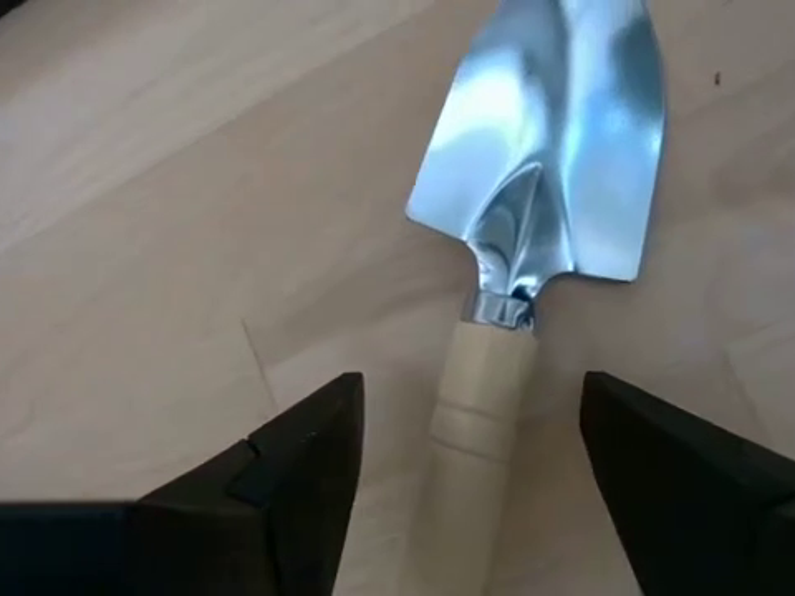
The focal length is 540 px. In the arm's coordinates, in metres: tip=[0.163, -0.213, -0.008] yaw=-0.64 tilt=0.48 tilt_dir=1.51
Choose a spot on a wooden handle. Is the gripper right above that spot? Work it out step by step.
Wooden handle: pixel (446, 563)
Going straight down, the gripper lands at: (470, 392)
Error right in the picture ~ -0.004 m
Error up in the picture ~ -0.033 m
Picture right, in the arm's axes = (cos(yaw), sin(yaw)) = (cos(-0.64), sin(-0.64)) = (0.802, -0.597)
Picture up, in the arm's axes = (-sin(yaw), cos(yaw)) = (0.597, 0.802)
Move = error right * picture right + error up * picture up = -0.004 * (0.802, -0.597) + (-0.033) * (0.597, 0.802) = (-0.023, -0.024) m
New position = tip + move = (0.163, -0.213) + (-0.023, -0.024) = (0.140, -0.237) m
Distance to move = sqrt((-0.023)**2 + (-0.024)**2) = 0.033 m
Lined up (within 0.02 m)? 0.033 >= 0.02, so no
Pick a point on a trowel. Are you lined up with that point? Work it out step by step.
Trowel: pixel (539, 171)
Going straight down, the gripper lands at: (470, 392)
Error right in the picture ~ 0.014 m
Error up in the picture ~ 0.044 m
Picture right, in the arm's axes = (cos(yaw), sin(yaw)) = (cos(-0.64), sin(-0.64)) = (0.802, -0.597)
Picture up, in the arm's axes = (-sin(yaw), cos(yaw)) = (0.597, 0.802)
Move = error right * picture right + error up * picture up = 0.014 * (0.802, -0.597) + 0.044 * (0.597, 0.802) = (0.037, 0.027) m
New position = tip + move = (0.163, -0.213) + (0.037, 0.027) = (0.200, -0.186) m
Distance to move = sqrt(0.037**2 + 0.027**2) = 0.046 m
Lined up (within 0.02 m)? 0.046 >= 0.02, so no
